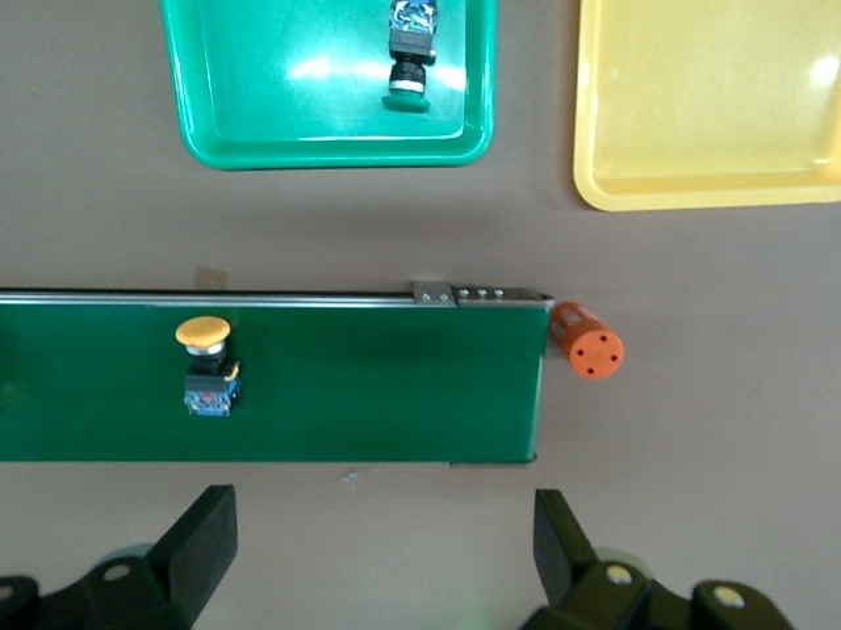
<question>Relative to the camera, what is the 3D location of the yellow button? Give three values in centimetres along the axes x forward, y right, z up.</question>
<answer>(39.9, -17.2, -1.1)</answer>
